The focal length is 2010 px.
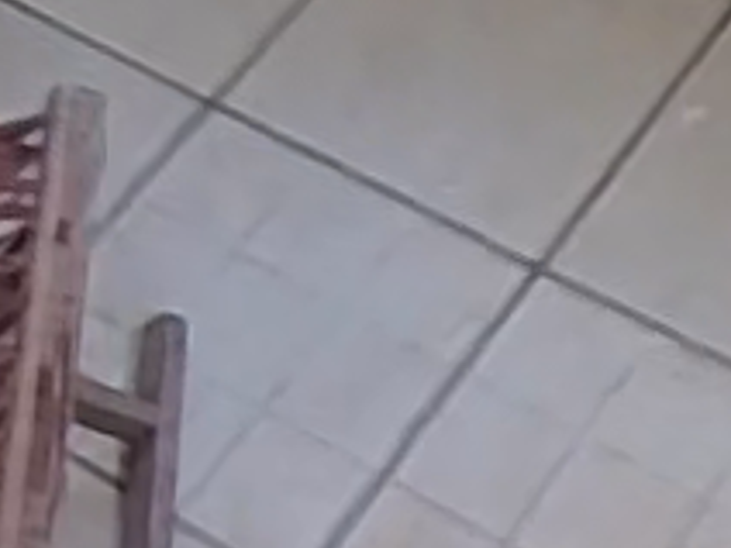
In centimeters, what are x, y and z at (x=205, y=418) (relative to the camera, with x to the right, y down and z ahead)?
(-11.7, 10.6, 148.8)

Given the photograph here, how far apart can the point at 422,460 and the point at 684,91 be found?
40.3 cm

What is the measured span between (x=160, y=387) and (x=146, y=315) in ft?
0.273

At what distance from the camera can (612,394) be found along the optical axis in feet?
4.739

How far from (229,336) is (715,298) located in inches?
14.53

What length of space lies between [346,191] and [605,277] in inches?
8.61

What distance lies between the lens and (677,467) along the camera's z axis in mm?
1408

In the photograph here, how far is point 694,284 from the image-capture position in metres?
1.486

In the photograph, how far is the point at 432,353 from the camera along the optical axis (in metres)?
1.484

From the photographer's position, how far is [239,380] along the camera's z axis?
4.917 ft

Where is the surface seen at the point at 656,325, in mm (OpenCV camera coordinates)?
(215, 38, 1472)

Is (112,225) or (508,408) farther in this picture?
(112,225)

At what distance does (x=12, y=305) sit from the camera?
1.191 meters

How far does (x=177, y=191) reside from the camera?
5.300 feet

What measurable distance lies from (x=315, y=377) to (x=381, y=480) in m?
0.104

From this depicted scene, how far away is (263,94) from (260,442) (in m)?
0.567

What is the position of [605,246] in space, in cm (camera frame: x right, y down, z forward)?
(18.3, -2.1, 152.9)

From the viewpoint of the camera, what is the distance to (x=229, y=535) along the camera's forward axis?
55.84 inches

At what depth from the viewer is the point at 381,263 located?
1.544 meters

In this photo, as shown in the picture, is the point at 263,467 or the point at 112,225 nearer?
the point at 263,467
